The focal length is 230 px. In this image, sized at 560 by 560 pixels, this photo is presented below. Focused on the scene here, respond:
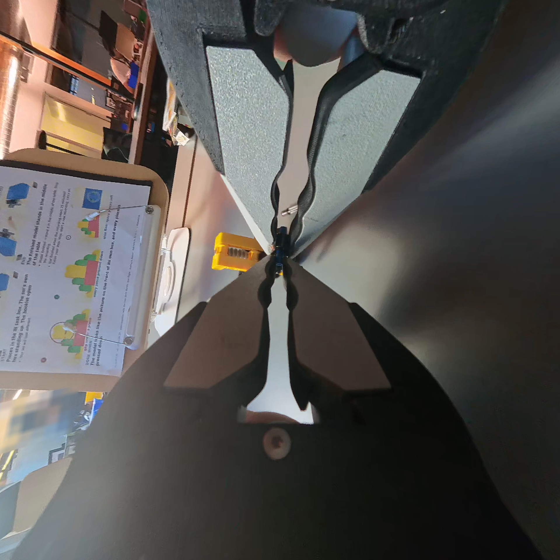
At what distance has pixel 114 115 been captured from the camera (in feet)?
16.112

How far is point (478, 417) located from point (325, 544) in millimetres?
87

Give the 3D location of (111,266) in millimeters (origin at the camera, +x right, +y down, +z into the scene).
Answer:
(-246, -20, 344)

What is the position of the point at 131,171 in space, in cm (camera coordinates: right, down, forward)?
(-23.0, -16.9, 36.5)

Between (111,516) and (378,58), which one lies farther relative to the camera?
(378,58)

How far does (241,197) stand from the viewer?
10.6 cm

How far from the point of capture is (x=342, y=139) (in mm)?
84

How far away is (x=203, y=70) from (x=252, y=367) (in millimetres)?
90

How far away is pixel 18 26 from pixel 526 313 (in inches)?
296.97

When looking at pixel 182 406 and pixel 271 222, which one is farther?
pixel 271 222

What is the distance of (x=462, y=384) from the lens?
96 mm

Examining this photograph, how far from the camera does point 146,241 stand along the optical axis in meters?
0.342

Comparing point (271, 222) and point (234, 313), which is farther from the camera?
point (271, 222)

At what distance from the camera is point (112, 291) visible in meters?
0.341

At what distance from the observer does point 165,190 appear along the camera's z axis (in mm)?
371

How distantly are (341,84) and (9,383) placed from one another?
49.3cm

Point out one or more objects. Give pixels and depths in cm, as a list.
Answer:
- table (209,212): 36.2 cm
- small grey peg (288,211): 20.1 cm
- instruction sheet (69,272): 33.7 cm

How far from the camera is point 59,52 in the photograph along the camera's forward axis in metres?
4.607
